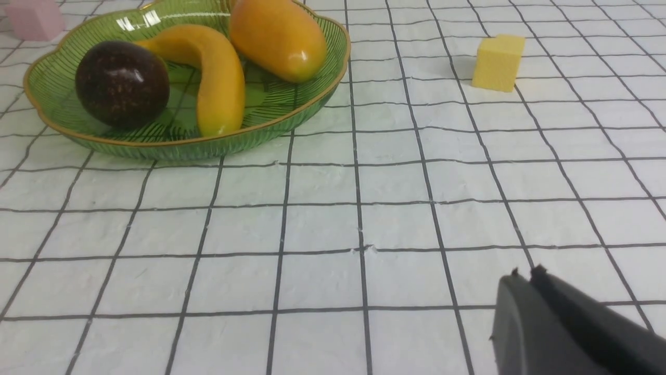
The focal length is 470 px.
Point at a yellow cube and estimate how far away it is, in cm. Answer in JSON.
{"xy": [498, 61], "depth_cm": 39.0}
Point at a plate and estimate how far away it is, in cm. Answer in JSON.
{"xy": [63, 83], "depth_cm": 38.4}
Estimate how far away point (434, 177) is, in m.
0.327
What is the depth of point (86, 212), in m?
0.306
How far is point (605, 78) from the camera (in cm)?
41.6
